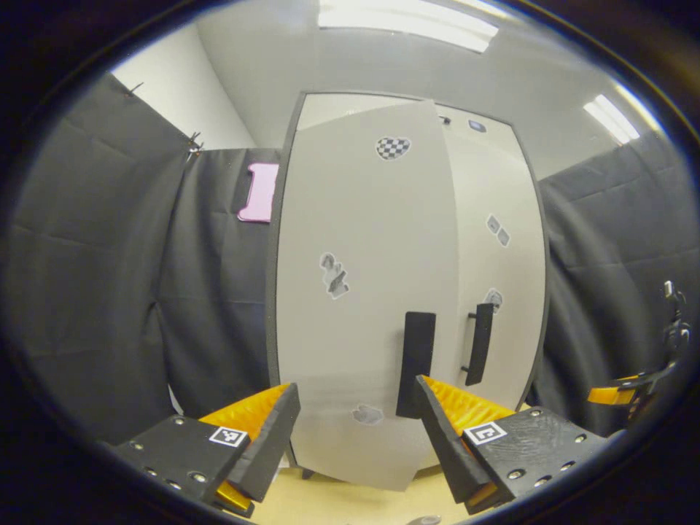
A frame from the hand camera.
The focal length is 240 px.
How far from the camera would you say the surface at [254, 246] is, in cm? 89.2 cm
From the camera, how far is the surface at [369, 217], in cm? 30.0 cm
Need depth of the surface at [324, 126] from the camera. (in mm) 351 mm
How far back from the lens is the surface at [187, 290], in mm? 758 mm
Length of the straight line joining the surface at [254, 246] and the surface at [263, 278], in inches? 6.1 in
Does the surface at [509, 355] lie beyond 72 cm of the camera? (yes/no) No
